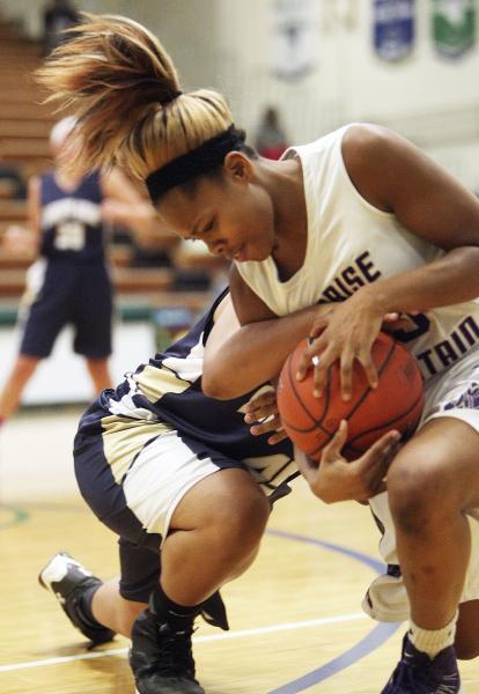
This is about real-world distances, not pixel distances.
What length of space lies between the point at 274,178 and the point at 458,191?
370mm

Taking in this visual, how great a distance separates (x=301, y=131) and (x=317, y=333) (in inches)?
497

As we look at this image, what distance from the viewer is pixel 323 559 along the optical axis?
4273mm

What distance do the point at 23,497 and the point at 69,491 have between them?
11.1 inches

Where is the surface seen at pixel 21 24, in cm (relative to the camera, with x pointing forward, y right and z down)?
(1666, -297, -439)

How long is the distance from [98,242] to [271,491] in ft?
14.3

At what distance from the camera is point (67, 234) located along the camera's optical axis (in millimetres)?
6941

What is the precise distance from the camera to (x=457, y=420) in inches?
90.1

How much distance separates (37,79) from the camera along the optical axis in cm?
252

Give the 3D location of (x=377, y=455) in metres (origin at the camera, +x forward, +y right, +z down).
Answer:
(2.26, 0.26, 0.20)

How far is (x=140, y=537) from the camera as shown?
2.68 m

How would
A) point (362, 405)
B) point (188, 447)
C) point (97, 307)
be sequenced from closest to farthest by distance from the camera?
point (362, 405) < point (188, 447) < point (97, 307)

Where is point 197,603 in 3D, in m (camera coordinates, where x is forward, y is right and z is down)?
(2.60, -0.09, 0.54)

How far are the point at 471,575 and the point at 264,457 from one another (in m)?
0.57

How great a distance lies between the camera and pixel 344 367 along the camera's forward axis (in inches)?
88.7

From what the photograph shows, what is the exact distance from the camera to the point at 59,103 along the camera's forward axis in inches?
108

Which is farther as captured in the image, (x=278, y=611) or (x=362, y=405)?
(x=278, y=611)

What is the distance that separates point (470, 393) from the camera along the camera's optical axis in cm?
235

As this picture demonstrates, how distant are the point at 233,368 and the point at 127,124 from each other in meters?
0.54

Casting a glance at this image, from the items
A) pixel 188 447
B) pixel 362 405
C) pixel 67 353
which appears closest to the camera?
pixel 362 405

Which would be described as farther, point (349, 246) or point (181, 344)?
point (181, 344)

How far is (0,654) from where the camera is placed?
10.3 feet

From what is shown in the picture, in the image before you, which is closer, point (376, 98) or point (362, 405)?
point (362, 405)
